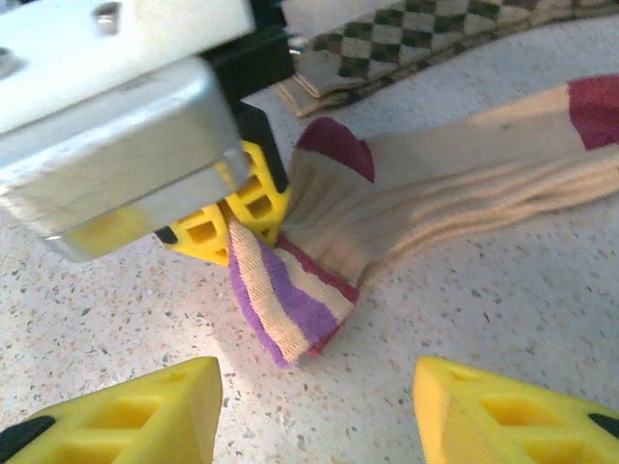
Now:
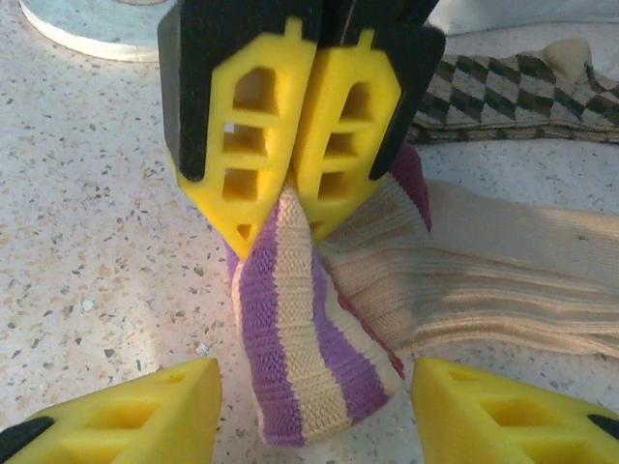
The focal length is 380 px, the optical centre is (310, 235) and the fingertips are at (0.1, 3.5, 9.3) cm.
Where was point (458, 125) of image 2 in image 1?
[379, 74]
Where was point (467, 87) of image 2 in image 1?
[386, 37]
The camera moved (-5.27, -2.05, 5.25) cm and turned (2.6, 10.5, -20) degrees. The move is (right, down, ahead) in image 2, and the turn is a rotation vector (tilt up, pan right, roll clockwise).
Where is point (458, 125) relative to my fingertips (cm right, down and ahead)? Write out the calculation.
In image 1: (379, 74)
Lens distortion: small
Corrected for the turn = (379, 74) rotated by (-2.6, -10.5, 20) degrees = (355, 118)
Disparity in x = 355 - 458 = -103 px
Pixels from centre = 355 - 310 = 45 px
Depth = (focal length * move right - pixels from centre * move ahead) / disparity = (380 * (-5.27) - 45 * 5.25) / (-103) = (-2002.6 - 236.25) / (-103) = -2238.85 / (-103) = 21.7 cm
Right of the camera = (x - centre x) * depth / focal length = (458 - 310) * 21.7 / 380 = 8.5 cm
Down from the camera = (y - centre y) * depth / focal length = (125 - 235) * 21.7 / 380 = -6.3 cm
Offset = (right, down, depth) - fingertips = (8.5, -6.3, 21.7) - (0.1, 3.5, 9.3) = (8.4, -9.8, 12.4) cm
Between the fingers? no
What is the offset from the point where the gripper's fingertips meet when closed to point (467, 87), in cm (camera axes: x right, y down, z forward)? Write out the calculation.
In image 1: (386, 37)
Lens distortion: small
Corrected for the turn = (386, 37) rotated by (-2.6, -10.5, 20) degrees = (372, 88)
Disparity in x = 372 - 467 = -95 px
Pixels from centre = 372 - 310 = 62 px
Depth = (focal length * move right - pixels from centre * move ahead) / disparity = (380 * (-5.27) - 62 * 5.25) / (-95) = (-2002.6 - 325.5) / (-95) = -2328.1 / (-95) = 24.5 cm
Right of the camera ~ 10.2 cm
Down from the camera ~ -9.7 cm
Offset = (right, down, depth) - fingertips = (10.2, -9.7, 24.5) - (0.1, 3.5, 9.3) = (10.1, -13.2, 15.2) cm
Between the fingers? no
